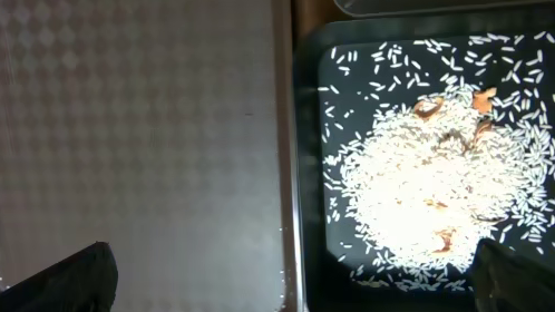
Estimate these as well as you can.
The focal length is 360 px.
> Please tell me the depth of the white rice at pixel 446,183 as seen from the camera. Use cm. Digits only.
22.6
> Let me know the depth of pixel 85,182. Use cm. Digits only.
28.7
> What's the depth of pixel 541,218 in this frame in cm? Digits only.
21.9
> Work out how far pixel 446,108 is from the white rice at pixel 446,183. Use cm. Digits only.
4.7
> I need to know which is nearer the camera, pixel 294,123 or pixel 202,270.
pixel 294,123
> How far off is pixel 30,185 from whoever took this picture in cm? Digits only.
29.9
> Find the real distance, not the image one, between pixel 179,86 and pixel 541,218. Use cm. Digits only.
24.9
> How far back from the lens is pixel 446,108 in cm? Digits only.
21.6
